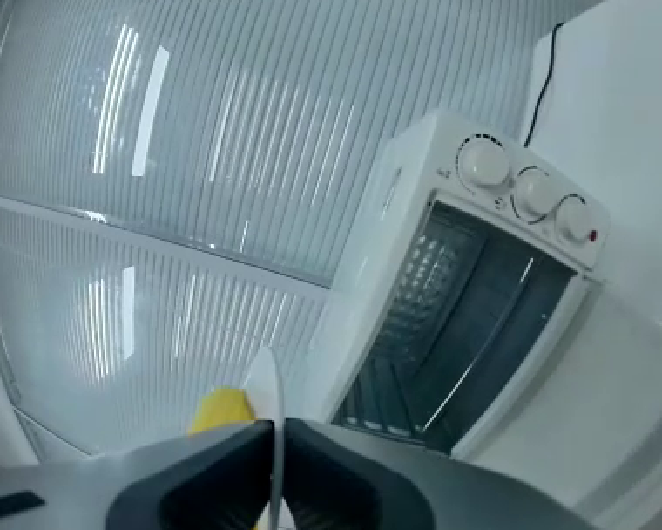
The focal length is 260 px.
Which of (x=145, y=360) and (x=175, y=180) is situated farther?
(x=145, y=360)

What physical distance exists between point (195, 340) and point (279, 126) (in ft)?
1.649

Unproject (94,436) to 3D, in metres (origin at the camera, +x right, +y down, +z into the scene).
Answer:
(-0.892, 0.672, 0.638)

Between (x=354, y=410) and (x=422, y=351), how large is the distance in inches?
9.26

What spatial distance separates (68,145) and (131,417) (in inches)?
32.64

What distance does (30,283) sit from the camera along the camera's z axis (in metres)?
0.486

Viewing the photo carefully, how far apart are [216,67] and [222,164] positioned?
0.653ft

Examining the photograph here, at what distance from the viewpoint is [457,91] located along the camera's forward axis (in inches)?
18.46

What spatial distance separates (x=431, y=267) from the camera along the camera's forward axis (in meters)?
0.516

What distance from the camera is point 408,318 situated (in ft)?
1.775

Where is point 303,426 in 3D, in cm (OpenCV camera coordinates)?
(-0.8, 6.0, 8.9)

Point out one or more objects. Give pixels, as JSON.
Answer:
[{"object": "corn", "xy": [225, 412]}]

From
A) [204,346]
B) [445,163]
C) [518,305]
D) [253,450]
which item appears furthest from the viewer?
[204,346]

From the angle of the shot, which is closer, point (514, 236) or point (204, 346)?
point (514, 236)

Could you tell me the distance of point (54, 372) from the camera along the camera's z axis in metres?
0.564

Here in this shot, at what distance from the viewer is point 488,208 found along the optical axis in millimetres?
233

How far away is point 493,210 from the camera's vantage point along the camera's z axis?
0.764 feet

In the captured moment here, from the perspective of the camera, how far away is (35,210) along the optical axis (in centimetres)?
43.4
